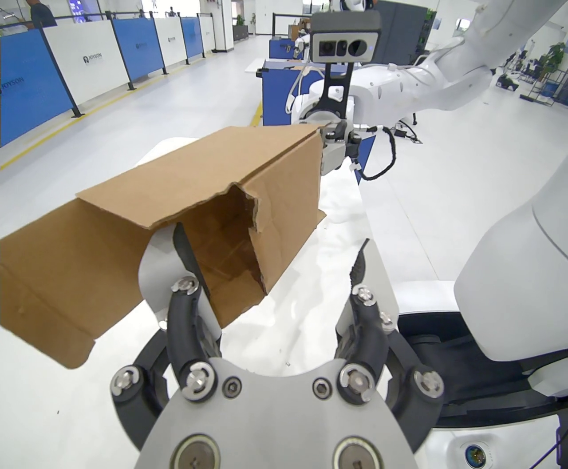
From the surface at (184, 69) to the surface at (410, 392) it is 617 cm.
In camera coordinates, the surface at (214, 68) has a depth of 466 cm.
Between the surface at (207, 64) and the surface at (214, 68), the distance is 47 cm.
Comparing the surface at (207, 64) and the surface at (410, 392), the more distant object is the surface at (207, 64).
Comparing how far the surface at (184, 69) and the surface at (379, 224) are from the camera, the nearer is the surface at (379, 224).
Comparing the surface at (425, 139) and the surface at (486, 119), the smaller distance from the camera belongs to the surface at (425, 139).
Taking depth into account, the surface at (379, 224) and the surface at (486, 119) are 389 cm apart.
